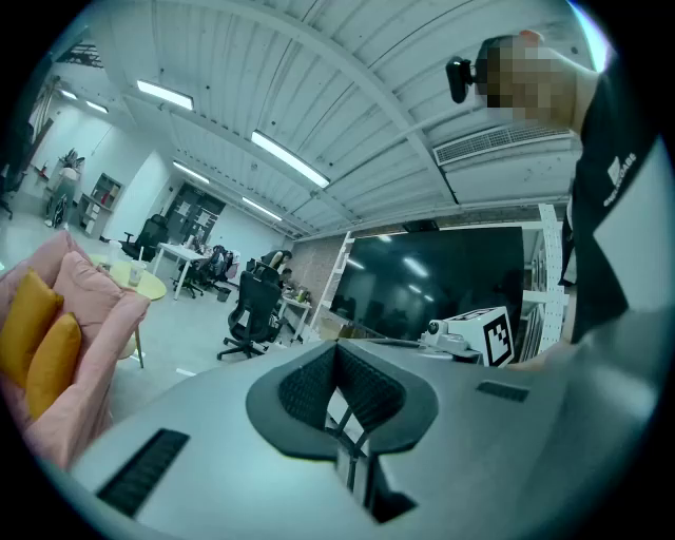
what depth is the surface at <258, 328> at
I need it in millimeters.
1439 millimeters

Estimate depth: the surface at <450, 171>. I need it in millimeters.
1244 millimeters

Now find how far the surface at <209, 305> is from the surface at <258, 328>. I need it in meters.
1.916 meters

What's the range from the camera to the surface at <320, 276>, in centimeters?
342.7 centimeters

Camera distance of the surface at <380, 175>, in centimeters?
200.7 centimeters

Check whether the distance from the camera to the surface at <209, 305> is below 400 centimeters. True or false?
true

